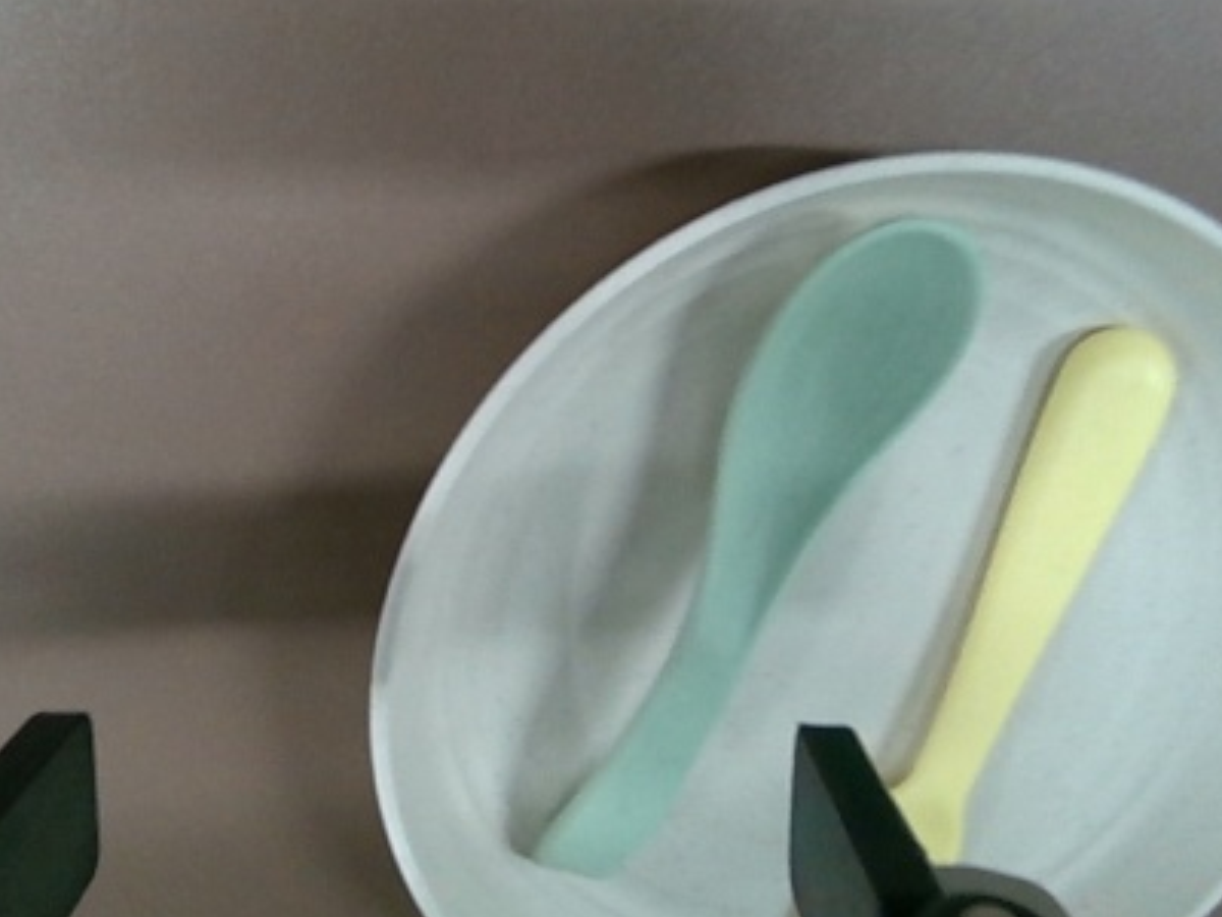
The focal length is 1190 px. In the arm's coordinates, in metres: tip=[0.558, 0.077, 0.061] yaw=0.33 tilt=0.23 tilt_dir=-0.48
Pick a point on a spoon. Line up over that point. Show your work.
Spoon: at (866, 337)
Going straight down, the gripper lands at: (418, 627)
Gap right in the image ≈ 0.081 m
Gap up in the image ≈ 0.048 m
Image right, in the arm's axes = (cos(yaw), sin(yaw)) = (cos(0.33), sin(0.33)) = (0.946, 0.324)
Image up, in the arm's axes = (-sin(yaw), cos(yaw)) = (-0.324, 0.946)
Move = gap right × image right + gap up × image up = 0.081 × (0.946, 0.324) + 0.048 × (-0.324, 0.946) = (0.061, 0.072) m
New position = tip + move = (0.558, 0.077) + (0.061, 0.072) = (0.619, 0.149) m
Distance to move = √(0.061² + 0.072²) = 0.094 m
Lined up before moving (within 0.02 m)? 0.094 ≥ 0.02, so no
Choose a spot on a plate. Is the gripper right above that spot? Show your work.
Plate: at (1177, 713)
Going straight down, the gripper lands at: (418, 627)
Gap right in the image ≈ 0.168 m
Gap up in the image ≈ -0.047 m
Image right, in the arm's axes = (cos(yaw), sin(yaw)) = (cos(0.33), sin(0.33)) = (0.946, 0.324)
Image up, in the arm's axes = (-sin(yaw), cos(yaw)) = (-0.324, 0.946)
Move = gap right × image right + gap up × image up = 0.168 × (0.946, 0.324) + (-0.047) × (-0.324, 0.946) = (0.174, 0.010) m
New position = tip + move = (0.558, 0.077) + (0.174, 0.010) = (0.732, 0.087) m
Distance to move = √(0.174² + 0.010²) = 0.174 m
Lined up (within 0.02 m)? 0.174 ≥ 0.02, so no
